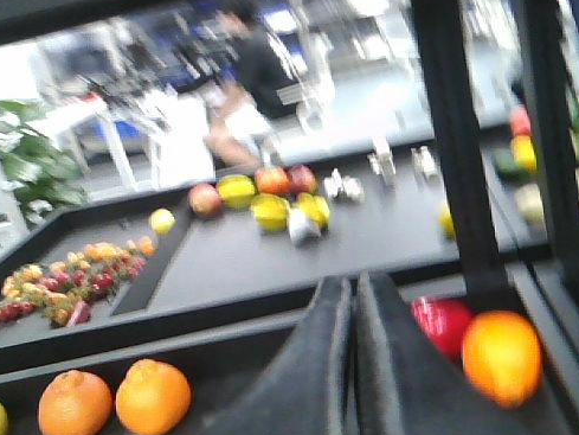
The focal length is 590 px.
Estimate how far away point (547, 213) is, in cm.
68.4
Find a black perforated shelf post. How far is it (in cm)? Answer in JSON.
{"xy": [456, 110], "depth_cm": 78.6}
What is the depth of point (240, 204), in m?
1.592
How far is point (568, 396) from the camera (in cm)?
61.5
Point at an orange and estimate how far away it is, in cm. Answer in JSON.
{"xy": [500, 354], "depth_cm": 68.5}
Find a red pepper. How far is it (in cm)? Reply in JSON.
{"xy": [441, 319], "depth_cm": 79.3}
